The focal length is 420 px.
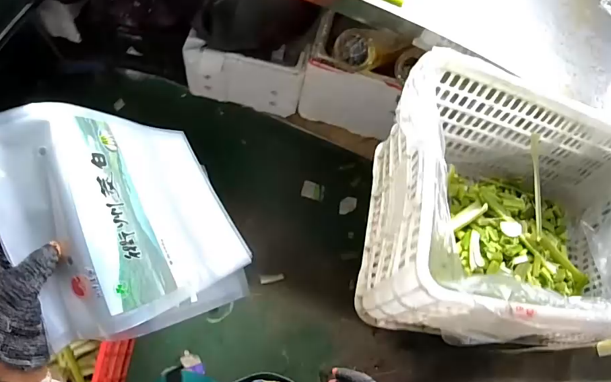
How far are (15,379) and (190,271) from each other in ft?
0.661

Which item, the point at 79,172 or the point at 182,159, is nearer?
the point at 79,172

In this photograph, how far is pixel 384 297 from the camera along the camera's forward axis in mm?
630

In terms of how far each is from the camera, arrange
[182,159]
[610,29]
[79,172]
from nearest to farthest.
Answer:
[79,172] → [182,159] → [610,29]

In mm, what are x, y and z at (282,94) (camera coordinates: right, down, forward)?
(-67, -284, 1197)

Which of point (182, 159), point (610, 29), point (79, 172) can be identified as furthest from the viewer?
point (610, 29)

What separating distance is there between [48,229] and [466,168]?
84.9 centimetres

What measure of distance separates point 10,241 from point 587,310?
2.291 feet

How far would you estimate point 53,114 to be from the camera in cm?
29.9

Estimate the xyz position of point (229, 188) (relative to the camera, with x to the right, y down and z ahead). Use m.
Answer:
(-0.266, -0.010, 1.449)

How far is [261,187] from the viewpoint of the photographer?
1.466m

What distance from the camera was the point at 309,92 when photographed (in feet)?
3.884

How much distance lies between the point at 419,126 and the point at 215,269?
343 millimetres

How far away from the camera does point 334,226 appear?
143.3cm

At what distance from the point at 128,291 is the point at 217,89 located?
39.06 inches

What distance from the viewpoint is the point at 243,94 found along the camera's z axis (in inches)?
47.61

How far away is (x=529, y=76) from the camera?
2.491 feet

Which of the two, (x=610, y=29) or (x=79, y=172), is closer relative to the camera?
(x=79, y=172)

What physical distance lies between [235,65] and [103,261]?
888mm

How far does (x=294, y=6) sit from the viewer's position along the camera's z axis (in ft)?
3.572

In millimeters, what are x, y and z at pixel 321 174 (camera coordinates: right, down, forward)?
(57, -59, 1481)

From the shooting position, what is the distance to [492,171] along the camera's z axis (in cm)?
89.3

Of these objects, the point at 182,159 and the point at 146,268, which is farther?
the point at 182,159
